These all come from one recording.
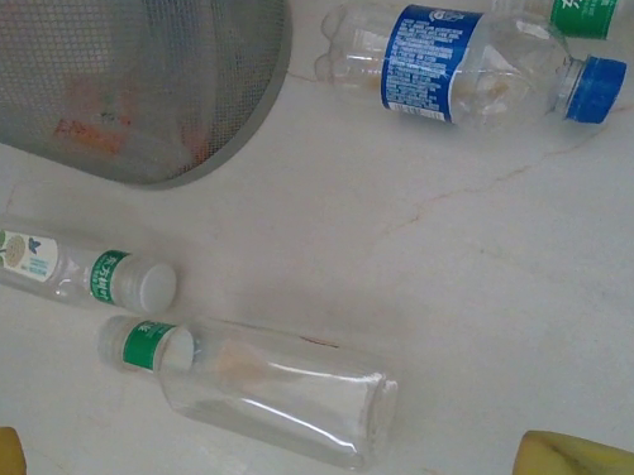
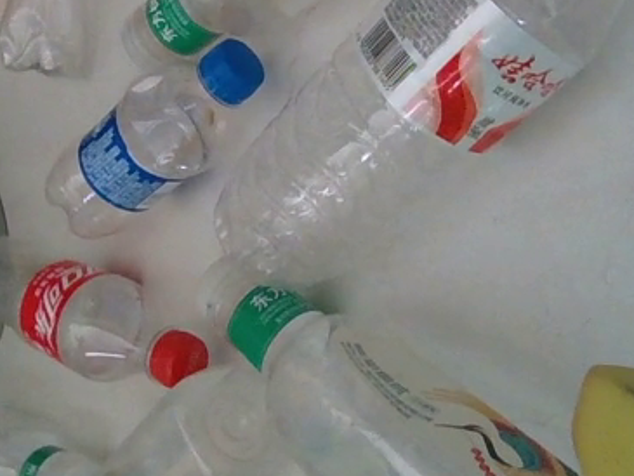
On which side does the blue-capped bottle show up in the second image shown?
left
